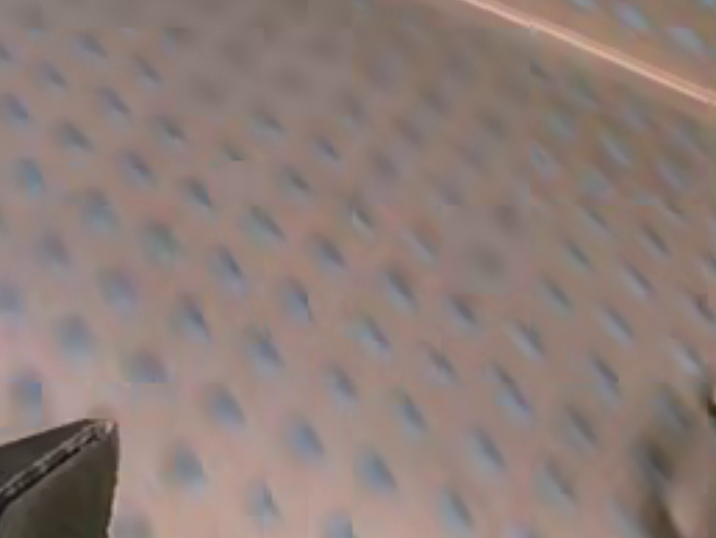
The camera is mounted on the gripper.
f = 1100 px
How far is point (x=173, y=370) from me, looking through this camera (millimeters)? around 196 mm
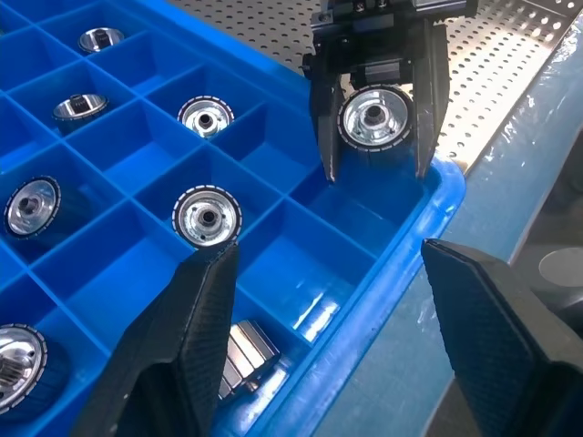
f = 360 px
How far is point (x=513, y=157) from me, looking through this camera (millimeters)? around 282 mm
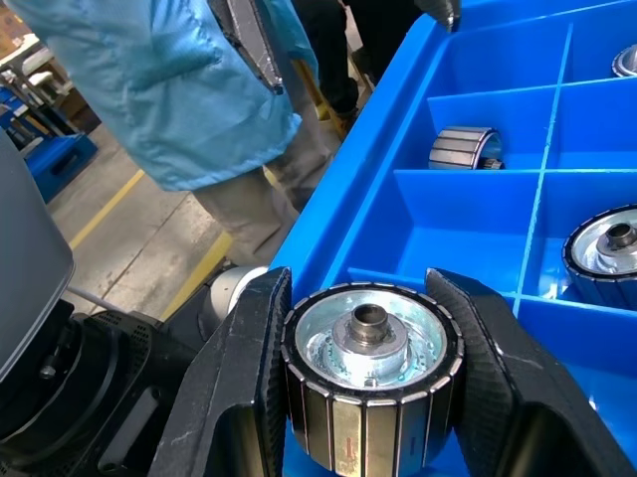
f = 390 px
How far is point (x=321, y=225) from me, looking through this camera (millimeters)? around 143 mm
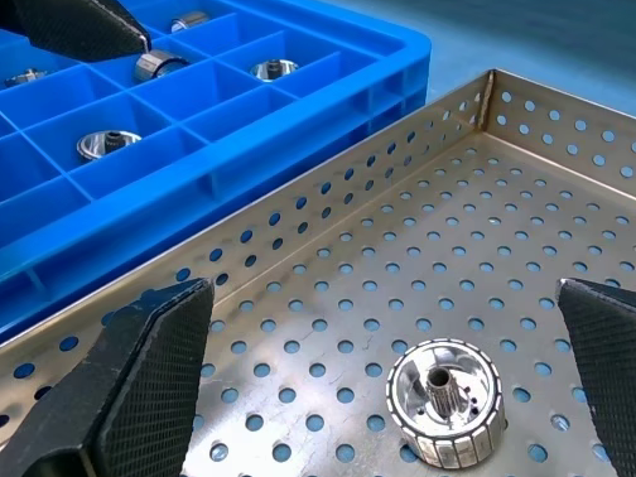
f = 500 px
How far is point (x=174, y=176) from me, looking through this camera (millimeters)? around 180 mm
